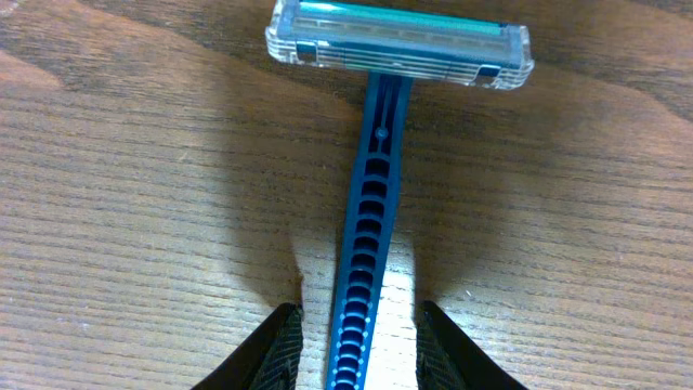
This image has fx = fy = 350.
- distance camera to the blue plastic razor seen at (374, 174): 8 centimeters
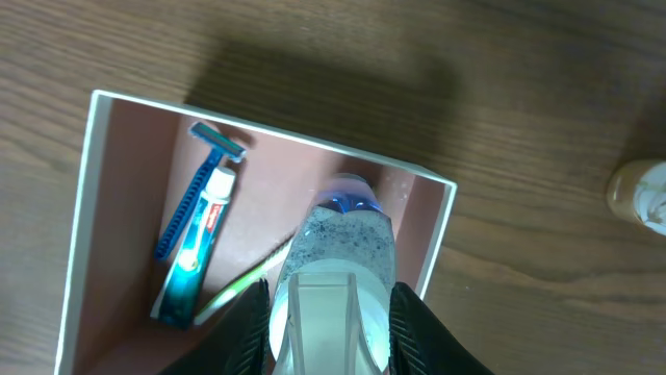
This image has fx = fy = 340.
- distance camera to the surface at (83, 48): 25 centimeters
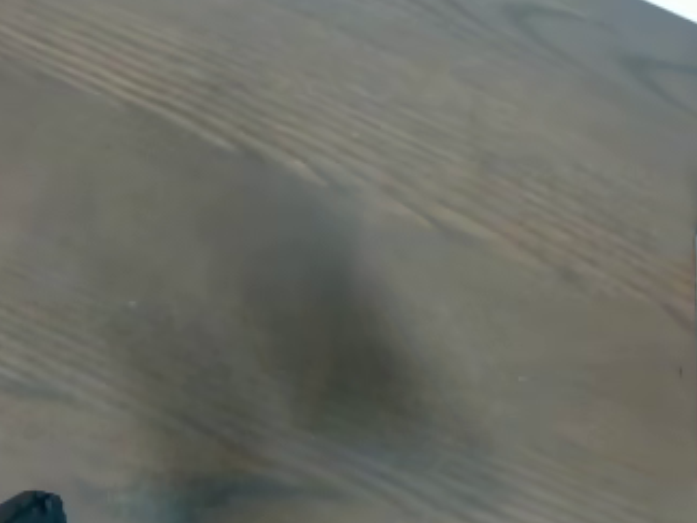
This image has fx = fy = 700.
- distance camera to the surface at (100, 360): 36 centimeters
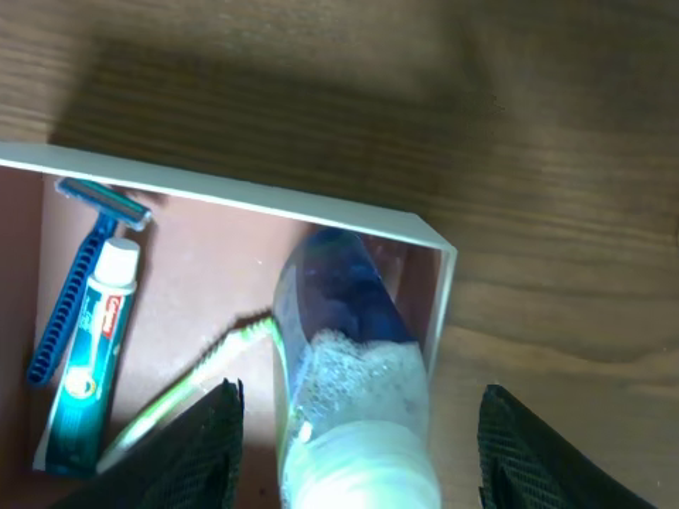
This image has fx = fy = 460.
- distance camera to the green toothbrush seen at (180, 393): 25 centimeters
